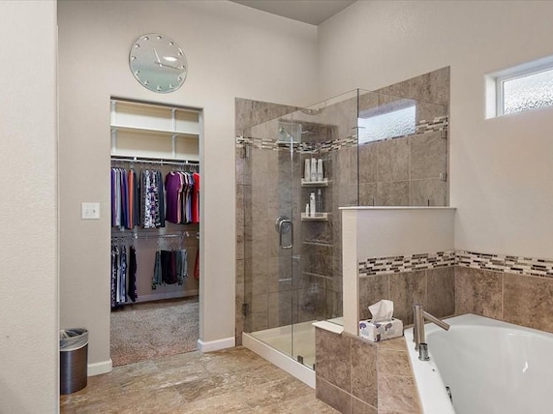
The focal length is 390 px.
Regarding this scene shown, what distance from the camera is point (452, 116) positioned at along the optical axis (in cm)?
272

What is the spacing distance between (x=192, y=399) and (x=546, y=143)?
8.56 ft

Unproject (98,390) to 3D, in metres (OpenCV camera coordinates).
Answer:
(-1.18, 1.22, 2.61)

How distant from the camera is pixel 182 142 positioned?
16.9 feet

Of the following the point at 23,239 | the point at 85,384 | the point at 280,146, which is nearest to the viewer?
the point at 23,239

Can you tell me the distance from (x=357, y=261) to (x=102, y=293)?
1899mm

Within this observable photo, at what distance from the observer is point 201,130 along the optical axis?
334cm

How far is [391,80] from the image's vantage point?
318 cm

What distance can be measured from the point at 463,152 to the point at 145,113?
356 cm

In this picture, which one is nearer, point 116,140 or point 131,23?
point 131,23

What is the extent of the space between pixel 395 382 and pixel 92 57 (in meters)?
2.89

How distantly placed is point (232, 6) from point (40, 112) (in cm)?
242

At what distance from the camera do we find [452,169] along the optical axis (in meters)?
2.73

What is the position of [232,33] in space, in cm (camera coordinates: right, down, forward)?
(-39, -155, 348)

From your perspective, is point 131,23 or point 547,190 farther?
point 131,23

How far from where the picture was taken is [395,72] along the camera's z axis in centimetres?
314

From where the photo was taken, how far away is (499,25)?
7.96 ft

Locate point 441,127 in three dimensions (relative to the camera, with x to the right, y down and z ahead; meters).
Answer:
(1.18, -0.57, 2.78)

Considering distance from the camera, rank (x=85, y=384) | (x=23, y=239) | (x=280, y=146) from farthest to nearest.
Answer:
(x=280, y=146) → (x=85, y=384) → (x=23, y=239)

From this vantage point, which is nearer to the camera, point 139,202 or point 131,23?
point 131,23

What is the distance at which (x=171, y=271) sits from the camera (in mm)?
4967

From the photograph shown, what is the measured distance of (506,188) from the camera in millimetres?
2407

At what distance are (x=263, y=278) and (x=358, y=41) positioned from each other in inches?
89.6
